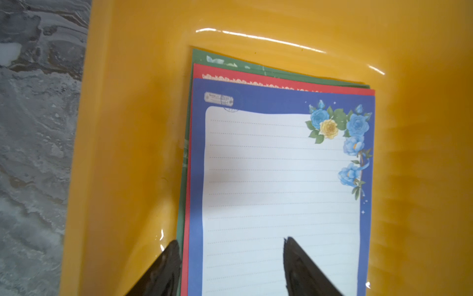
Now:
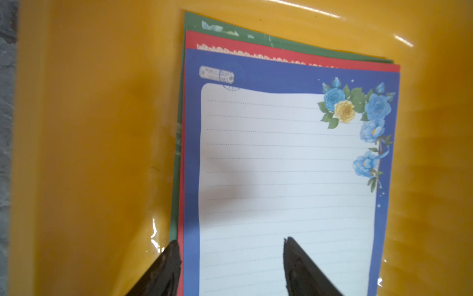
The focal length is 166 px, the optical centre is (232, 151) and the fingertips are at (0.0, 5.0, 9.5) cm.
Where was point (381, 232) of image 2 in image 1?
[366, 237]
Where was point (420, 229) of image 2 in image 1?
[401, 234]
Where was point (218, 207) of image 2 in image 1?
[219, 213]
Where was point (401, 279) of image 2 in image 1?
[386, 280]
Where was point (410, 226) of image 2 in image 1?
[391, 231]
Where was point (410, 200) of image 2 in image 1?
[390, 207]
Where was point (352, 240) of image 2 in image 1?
[340, 244]
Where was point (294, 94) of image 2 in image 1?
[285, 114]
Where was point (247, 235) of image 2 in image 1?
[245, 238]
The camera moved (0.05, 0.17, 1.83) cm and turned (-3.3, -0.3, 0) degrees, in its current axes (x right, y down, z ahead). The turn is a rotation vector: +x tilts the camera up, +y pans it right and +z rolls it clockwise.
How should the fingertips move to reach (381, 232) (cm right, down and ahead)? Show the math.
In image 1: (366, 237)
Lens distortion: small
With the camera's turn undone = (366, 237) rotated by (3.3, 0.3, 0) degrees = (364, 226)
Parallax in x = 364 - 381 = -17 px
Pixels from centre = 364 - 232 = 132 px
Depth = (focal length * move right - pixels from centre * move ahead) / parallax = (166 * 0.05 - 132 * 1.83) / (-17) = (8.3 - 241.56) / (-17) = -233.26 / (-17) = 13.7 cm
Right of the camera ~ 12.4 cm
Down from the camera ~ 6.3 cm
From the fingertips = (right, down, depth) - fingertips = (12.4, 6.3, 13.7) - (0.0, 5.0, 9.5) = (12.4, 1.3, 4.2) cm
Is that point where the fingertips would close? no
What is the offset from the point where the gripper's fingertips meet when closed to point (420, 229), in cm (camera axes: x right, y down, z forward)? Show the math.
In image 1: (401, 234)
Lens distortion: small
With the camera's turn undone = (401, 234) rotated by (3.3, 0.3, 0) degrees = (398, 223)
Parallax in x = 398 - 420 = -22 px
Pixels from centre = 398 - 232 = 166 px
Depth = (focal length * move right - pixels from centre * move ahead) / parallax = (166 * 0.05 - 166 * 1.83) / (-22) = (8.3 - 303.78) / (-22) = -295.48 / (-22) = 13.4 cm
Right of the camera ~ 15.3 cm
Down from the camera ~ 6.0 cm
From the fingertips = (right, down, depth) - fingertips = (15.3, 6.0, 13.4) - (0.0, 5.0, 9.5) = (15.3, 1.0, 3.9) cm
Is that point where the fingertips would close? no
